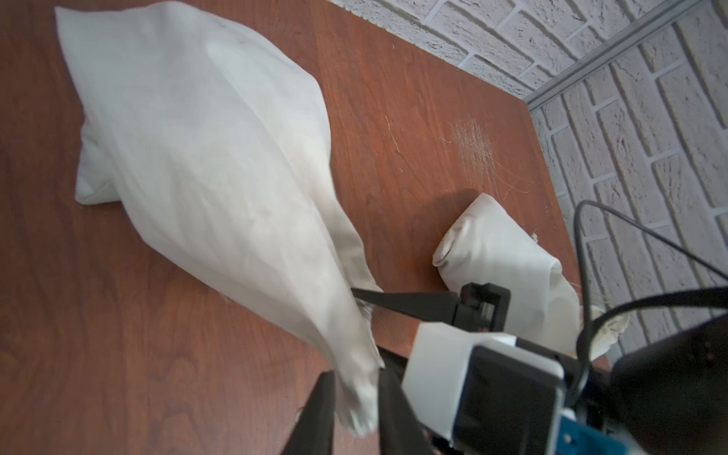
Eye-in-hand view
[INFO] the point at (411, 309) depth (from camera): 17.9 cm
[INFO] point-to-point distance the point at (533, 219)–the point at (378, 261): 40.6 cm
[INFO] farther object (the point at (402, 44) | the point at (378, 261)): the point at (402, 44)
